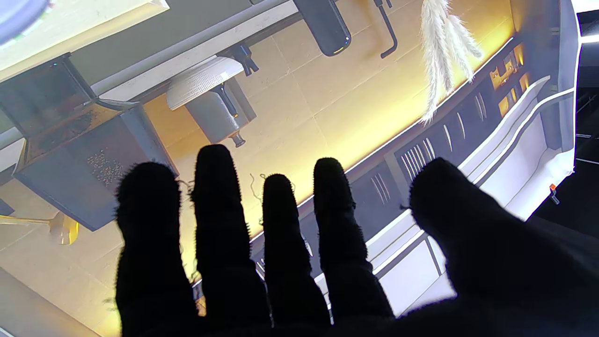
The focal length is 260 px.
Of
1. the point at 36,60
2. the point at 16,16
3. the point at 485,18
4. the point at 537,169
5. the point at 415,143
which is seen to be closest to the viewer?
the point at 16,16

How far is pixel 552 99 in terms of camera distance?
0.968 meters

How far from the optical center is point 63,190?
402 mm

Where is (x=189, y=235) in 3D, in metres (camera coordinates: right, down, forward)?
(-0.205, 0.132, 0.496)

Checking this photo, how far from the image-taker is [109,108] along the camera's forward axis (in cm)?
41.2

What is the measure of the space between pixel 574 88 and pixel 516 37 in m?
0.380

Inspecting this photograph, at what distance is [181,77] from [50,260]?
37.0cm

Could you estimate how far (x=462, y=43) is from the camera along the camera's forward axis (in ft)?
2.353

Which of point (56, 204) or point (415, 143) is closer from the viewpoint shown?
point (56, 204)

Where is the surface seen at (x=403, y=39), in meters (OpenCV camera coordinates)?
(0.266, -0.317, 0.625)

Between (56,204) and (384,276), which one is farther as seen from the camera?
(384,276)

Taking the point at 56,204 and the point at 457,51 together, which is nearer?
the point at 56,204

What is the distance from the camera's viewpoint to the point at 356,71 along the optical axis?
0.582 m

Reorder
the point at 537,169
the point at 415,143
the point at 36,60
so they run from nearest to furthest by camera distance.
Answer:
1. the point at 36,60
2. the point at 415,143
3. the point at 537,169

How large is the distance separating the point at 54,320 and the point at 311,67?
65.6cm

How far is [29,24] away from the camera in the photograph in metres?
0.153

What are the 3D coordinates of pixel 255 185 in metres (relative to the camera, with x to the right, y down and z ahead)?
(-0.084, 0.036, 0.535)

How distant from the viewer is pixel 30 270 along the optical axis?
0.399m

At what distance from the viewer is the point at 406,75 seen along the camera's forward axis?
63.8 centimetres

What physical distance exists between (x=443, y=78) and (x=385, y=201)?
37.1cm

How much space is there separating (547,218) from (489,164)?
7.827 feet

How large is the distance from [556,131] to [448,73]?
2.303ft

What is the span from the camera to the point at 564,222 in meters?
2.310
